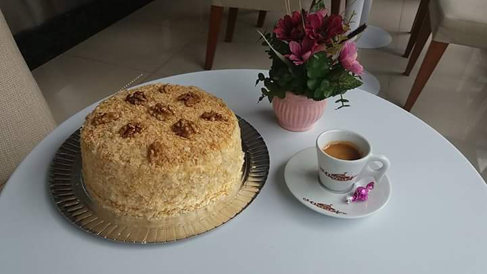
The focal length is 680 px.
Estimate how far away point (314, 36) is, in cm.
87.1
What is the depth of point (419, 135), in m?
0.967
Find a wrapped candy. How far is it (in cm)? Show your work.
Position in the image: (360, 193)
Edge pixels: (346, 202), (373, 185)
Apparent span = √((373 - 346)² + (202 - 185)²) = 32 px
Physical span ≈ 4.0 cm
Distance = focal length · physical span / apparent span = 680 · 4.0 / 32 = 85.0 cm
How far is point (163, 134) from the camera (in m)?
0.830
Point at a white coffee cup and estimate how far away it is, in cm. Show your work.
Position in the image: (347, 168)
Edge pixels: (318, 155), (386, 170)
Apparent span = √((386 - 318)² + (170 - 155)²) = 70 px
Physical span ≈ 8.7 cm
Distance = focal length · physical span / apparent span = 680 · 8.7 / 70 = 84.5 cm
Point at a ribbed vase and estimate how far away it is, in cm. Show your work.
Position in the image: (297, 111)
Edge pixels: (274, 110), (322, 113)
Apparent span = √((322 - 274)² + (113 - 110)²) = 48 px
Physical span ≈ 6.7 cm
Distance = focal length · physical span / apparent span = 680 · 6.7 / 48 = 94.9 cm
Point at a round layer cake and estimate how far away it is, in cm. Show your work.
Position in the image: (161, 151)
Edge pixels: (82, 158), (241, 143)
Apparent span = √((241 - 82)² + (158 - 143)²) = 160 px
Physical span ≈ 19.3 cm
Distance = focal length · physical span / apparent span = 680 · 19.3 / 160 = 82.0 cm
